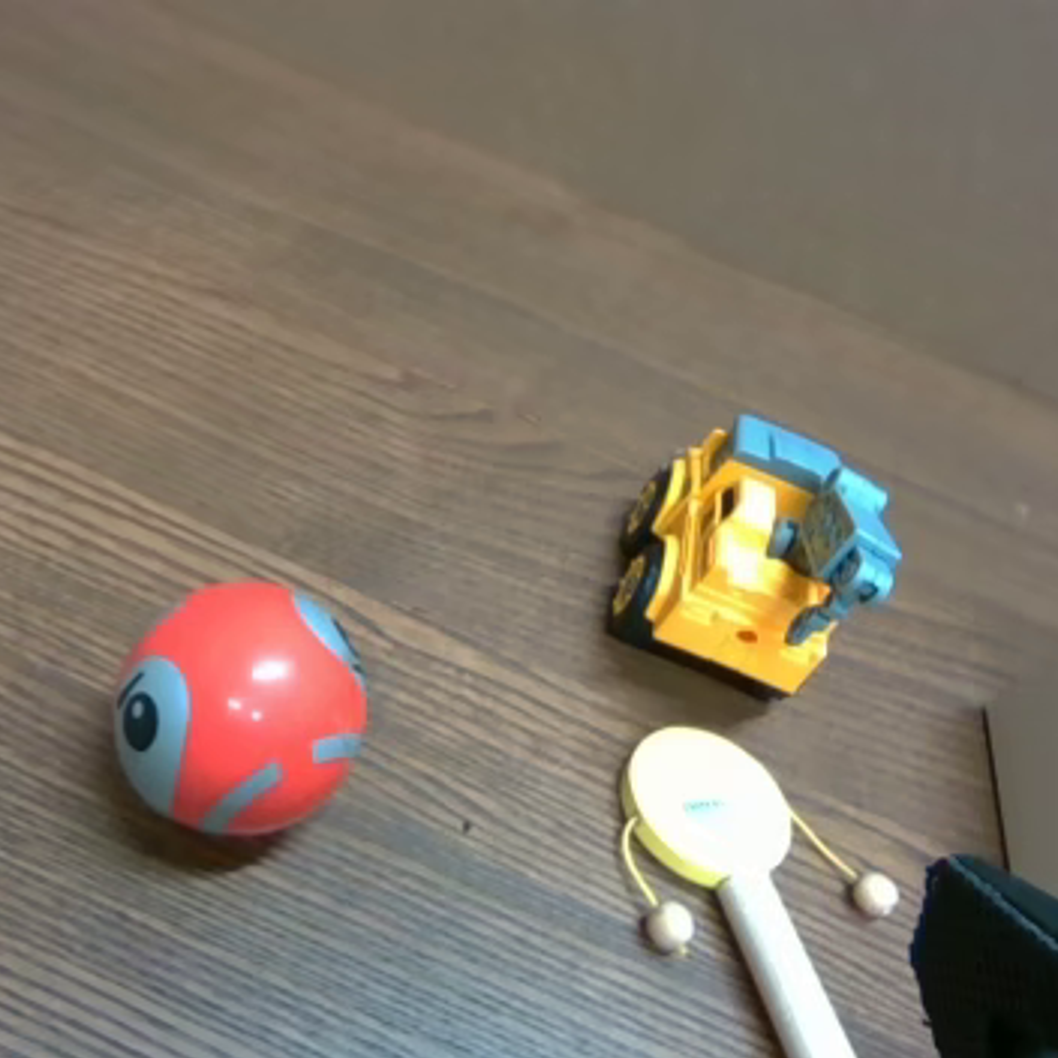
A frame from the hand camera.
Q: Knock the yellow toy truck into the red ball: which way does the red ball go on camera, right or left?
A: left
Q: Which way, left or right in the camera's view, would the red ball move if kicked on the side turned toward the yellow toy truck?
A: left
